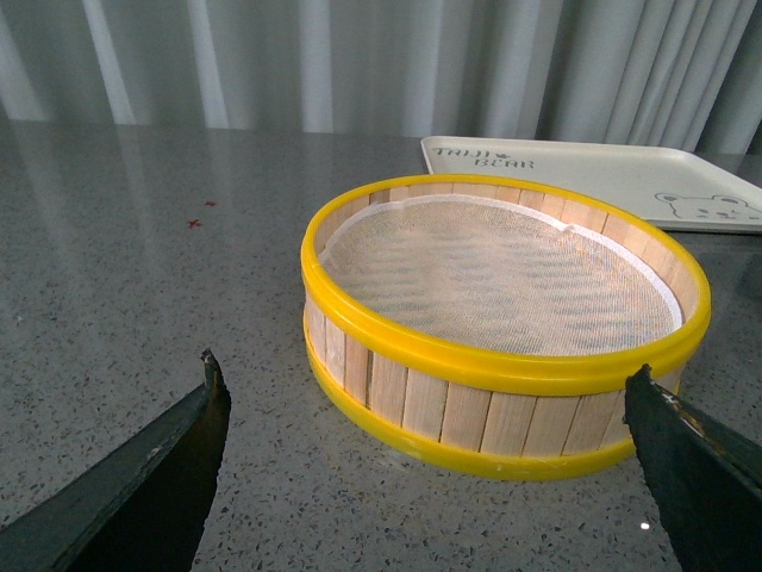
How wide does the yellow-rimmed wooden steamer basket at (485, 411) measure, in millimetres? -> About 174 millimetres, judging by the image.
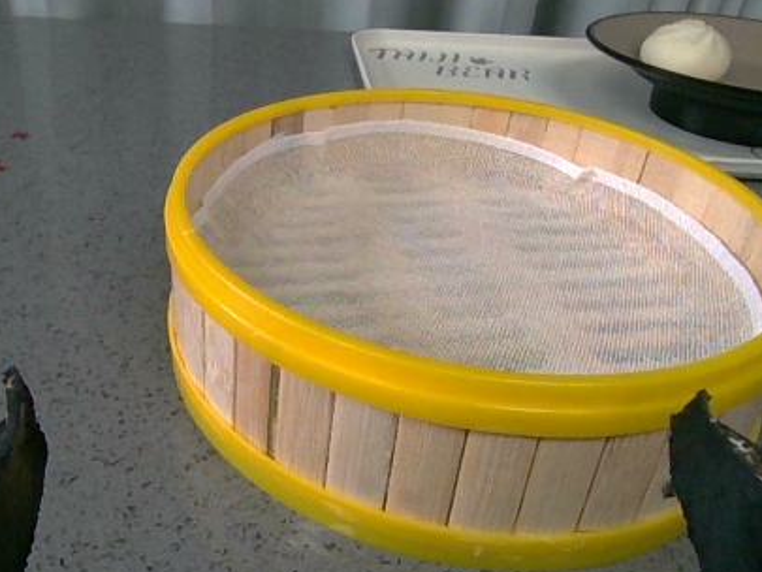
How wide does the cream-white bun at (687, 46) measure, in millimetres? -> About 54 millimetres, judging by the image.
